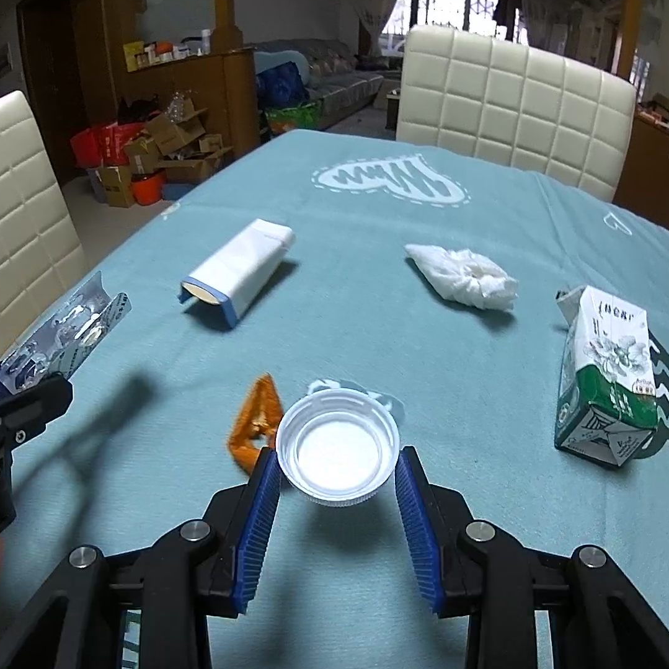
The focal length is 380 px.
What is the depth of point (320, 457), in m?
0.13
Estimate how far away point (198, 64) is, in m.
1.54
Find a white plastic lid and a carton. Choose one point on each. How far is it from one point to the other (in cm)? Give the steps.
White plastic lid: pixel (336, 437), depth ≈ 13.1 cm
Carton: pixel (605, 412), depth ≈ 14.4 cm
Difference in the image plane ≈ 12.3 cm
Depth difference = 14.4 − 13.1 = 1.3 cm
Straight-line distance = √(difference in the image plane² + depth difference²) = √(12.3² + 1.3²) = 12.4 cm
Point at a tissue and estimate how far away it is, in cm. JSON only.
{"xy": [467, 278], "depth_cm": 22.6}
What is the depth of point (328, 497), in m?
0.12
